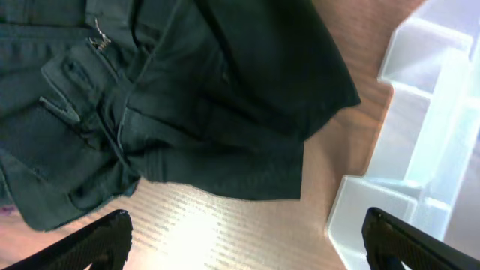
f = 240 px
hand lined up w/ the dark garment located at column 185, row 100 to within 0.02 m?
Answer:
Nope
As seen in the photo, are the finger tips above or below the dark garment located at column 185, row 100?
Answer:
The finger tips appear below the dark garment located at column 185, row 100 in the photo.
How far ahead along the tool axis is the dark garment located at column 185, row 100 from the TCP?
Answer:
It's 3.8 in.
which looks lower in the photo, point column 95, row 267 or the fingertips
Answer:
In the photo, point column 95, row 267 appears lower than the fingertips.
